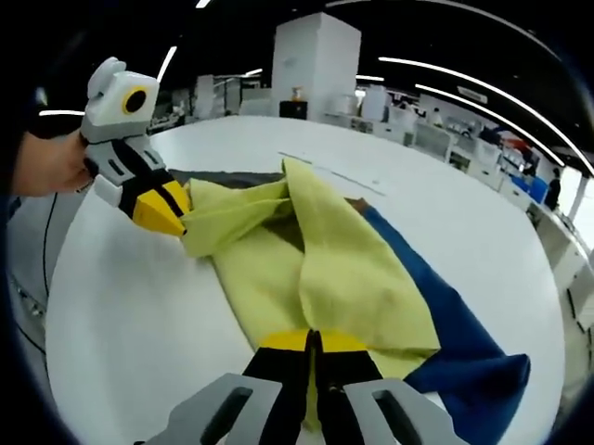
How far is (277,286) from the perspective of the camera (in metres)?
0.138

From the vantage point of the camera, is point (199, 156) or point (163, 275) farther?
point (199, 156)

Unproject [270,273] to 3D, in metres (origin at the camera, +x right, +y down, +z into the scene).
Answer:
(-0.027, 0.029, 0.146)

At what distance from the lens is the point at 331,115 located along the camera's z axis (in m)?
2.489

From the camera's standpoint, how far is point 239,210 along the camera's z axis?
159 mm

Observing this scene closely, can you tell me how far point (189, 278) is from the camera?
0.473ft

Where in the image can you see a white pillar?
(316, 65)

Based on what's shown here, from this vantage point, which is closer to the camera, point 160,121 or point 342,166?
point 342,166

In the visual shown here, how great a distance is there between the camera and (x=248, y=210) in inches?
6.39

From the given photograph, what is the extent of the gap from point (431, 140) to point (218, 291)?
2178 millimetres

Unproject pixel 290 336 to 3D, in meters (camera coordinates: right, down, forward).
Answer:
(-0.008, 0.052, 0.091)

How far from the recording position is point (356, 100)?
82.48 inches

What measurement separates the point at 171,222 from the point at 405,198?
0.318 metres

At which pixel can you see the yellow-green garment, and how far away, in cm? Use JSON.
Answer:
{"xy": [325, 269], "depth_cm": 13.6}

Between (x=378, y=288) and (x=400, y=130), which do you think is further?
(x=400, y=130)

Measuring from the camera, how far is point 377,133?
1927 millimetres

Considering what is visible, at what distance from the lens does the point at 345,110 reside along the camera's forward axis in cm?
216.7

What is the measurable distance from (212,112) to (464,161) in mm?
5645

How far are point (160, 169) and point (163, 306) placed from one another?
0.424 ft
